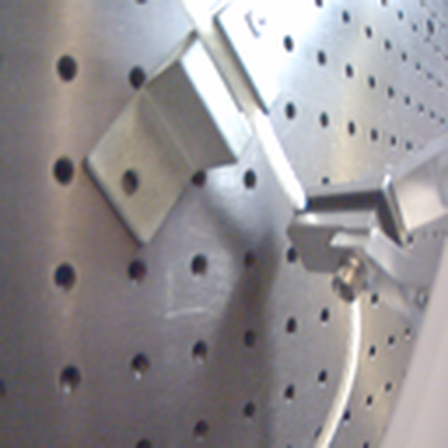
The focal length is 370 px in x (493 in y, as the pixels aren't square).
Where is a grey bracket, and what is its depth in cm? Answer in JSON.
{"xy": [183, 120], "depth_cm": 11.8}
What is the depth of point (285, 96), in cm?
16.4
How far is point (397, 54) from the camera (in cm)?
23.2
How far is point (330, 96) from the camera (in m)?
0.185
